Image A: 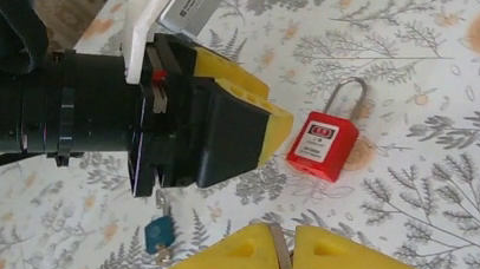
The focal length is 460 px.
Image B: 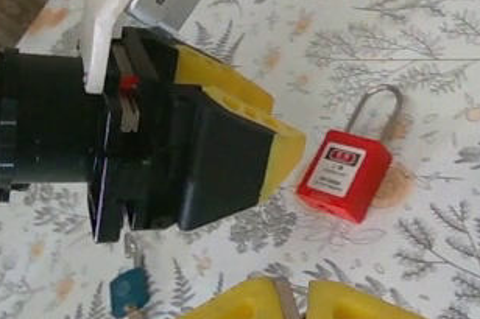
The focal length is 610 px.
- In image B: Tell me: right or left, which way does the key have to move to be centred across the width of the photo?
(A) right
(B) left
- (A) right
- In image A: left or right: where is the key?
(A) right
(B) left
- (B) left
